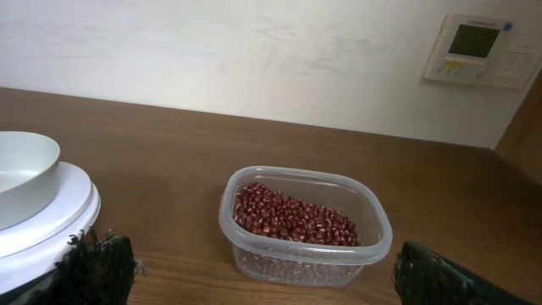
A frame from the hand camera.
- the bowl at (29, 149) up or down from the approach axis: down
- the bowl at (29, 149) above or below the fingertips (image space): above
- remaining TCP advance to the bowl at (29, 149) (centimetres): 19.5
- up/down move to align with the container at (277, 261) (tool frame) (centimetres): 11.6 down
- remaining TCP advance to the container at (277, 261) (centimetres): 10.7
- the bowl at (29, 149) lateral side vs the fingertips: left
